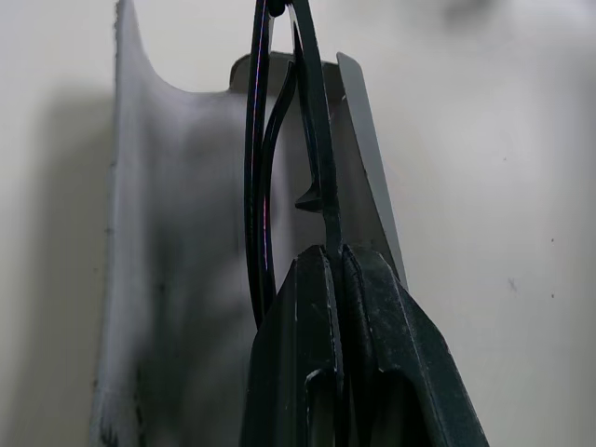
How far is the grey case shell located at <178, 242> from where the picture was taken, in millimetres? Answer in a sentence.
The grey case shell located at <178, 242> has a depth from the camera of 126 millimetres.
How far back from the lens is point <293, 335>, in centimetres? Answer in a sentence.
Point <293, 335> is at a depth of 6.1 centimetres.
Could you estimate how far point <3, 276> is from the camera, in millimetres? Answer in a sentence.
Point <3, 276> sits 114 millimetres from the camera.
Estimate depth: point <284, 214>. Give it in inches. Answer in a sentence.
Seen from the camera, point <284, 214> lies at a depth of 5.6 inches.
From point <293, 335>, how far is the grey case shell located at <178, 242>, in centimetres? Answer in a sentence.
Taking depth into account, point <293, 335> and the grey case shell located at <178, 242> are 7.8 centimetres apart.
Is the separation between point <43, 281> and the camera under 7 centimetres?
nope
